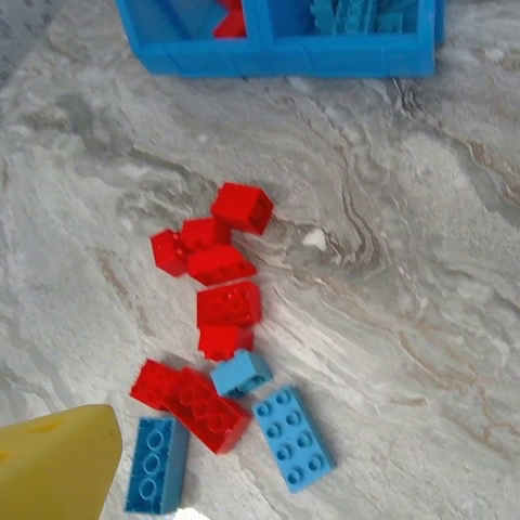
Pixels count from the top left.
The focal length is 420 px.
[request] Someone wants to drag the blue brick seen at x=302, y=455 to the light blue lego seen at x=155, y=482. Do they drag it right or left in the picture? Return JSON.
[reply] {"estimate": "left"}
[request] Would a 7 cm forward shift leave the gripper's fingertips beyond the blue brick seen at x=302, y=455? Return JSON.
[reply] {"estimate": false}
